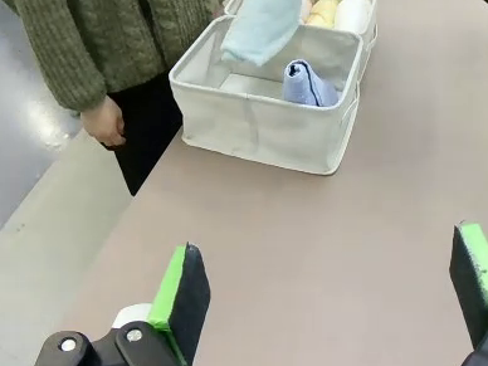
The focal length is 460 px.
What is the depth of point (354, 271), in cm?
59.6
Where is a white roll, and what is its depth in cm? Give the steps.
Location: (352, 15)
Endpoints: (337, 9), (369, 17)
Size in the image = √((369 - 337)² + (17 - 9)²) = 33 px
Real size ≈ 7.0 cm
Distance = focal length · real size / size in the image = 460 · 7.0 / 33 = 97.6 cm
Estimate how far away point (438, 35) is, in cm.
103.0
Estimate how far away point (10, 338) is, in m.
1.288
